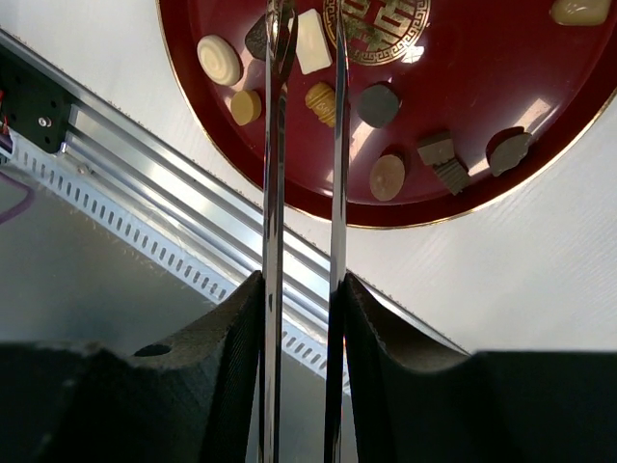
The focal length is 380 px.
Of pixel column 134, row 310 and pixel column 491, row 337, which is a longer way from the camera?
pixel column 134, row 310

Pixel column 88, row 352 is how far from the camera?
approximately 3.4 centimetres

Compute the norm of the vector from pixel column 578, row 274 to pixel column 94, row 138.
approximately 43.9 centimetres

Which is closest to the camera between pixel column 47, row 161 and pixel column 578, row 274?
pixel column 578, row 274

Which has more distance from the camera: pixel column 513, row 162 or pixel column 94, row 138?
pixel column 94, row 138

